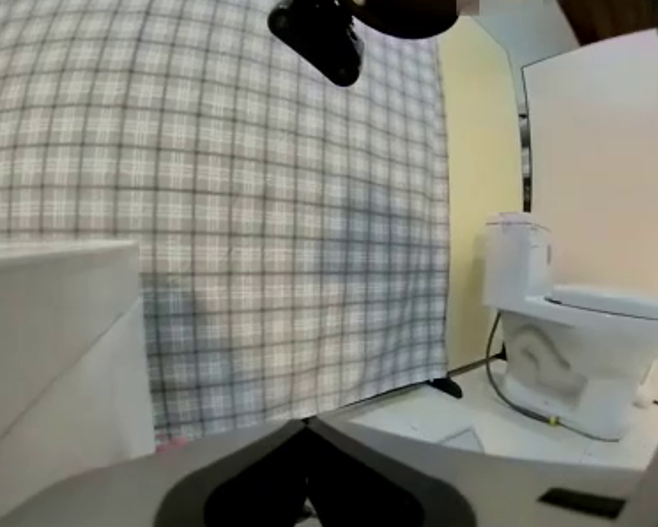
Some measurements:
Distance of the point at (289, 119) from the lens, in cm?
57.0
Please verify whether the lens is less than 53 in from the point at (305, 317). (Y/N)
Y
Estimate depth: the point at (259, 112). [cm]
53.1
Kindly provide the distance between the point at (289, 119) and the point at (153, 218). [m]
0.365
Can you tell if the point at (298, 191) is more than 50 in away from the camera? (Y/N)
N
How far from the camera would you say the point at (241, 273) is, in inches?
20.7
